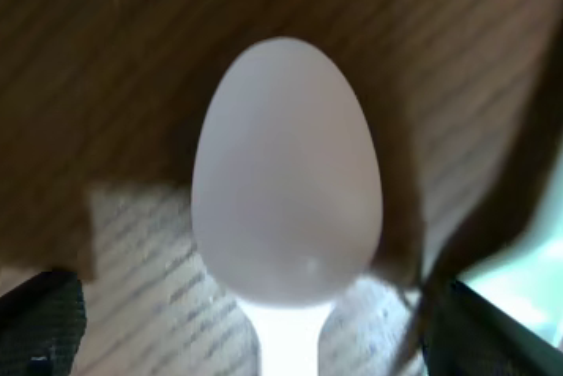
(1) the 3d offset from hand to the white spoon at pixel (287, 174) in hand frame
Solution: Right by 0.7 centimetres; up by 2.5 centimetres; forward by 0.7 centimetres.
